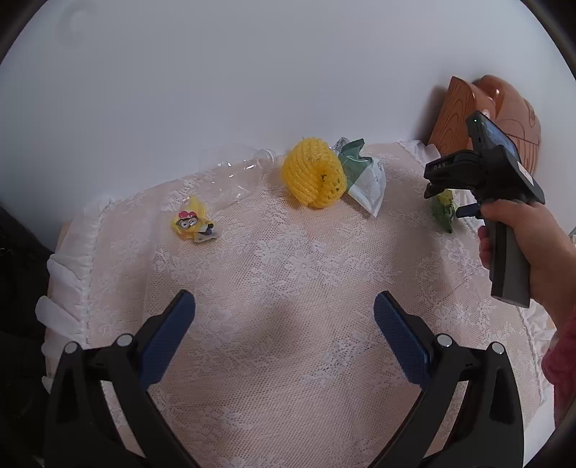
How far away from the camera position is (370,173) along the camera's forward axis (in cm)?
25.1

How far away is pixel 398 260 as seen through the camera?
226 millimetres

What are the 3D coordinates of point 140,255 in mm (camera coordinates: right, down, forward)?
(-165, 24, 218)

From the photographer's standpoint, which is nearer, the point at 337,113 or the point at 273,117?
the point at 273,117

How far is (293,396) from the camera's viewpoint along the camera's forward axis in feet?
0.478

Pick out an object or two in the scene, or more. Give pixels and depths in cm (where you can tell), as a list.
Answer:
- yellow foam net [313, 175]
- pouch [444, 211]: 24.0 cm
- small yellow cartoon wrapper [194, 225]: 21.4 cm
- green-and-white packet [363, 180]: 25.5 cm
- clear plastic bottle [237, 173]

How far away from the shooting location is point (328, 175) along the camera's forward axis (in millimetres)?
231

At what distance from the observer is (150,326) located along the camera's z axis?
0.074 meters

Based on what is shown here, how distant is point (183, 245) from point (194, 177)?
0.382 ft

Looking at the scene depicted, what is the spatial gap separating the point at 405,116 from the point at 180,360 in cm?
51.0

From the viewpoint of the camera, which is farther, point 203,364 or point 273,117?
point 273,117

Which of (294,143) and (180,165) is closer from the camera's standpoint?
(180,165)

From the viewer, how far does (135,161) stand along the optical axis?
24.7 centimetres

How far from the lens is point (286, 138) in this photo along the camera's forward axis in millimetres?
316

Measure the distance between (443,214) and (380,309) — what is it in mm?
225

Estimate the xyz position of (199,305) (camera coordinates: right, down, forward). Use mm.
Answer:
(-79, 66, 191)

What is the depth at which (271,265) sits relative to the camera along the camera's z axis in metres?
0.220

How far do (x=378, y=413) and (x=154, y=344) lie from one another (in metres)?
0.182
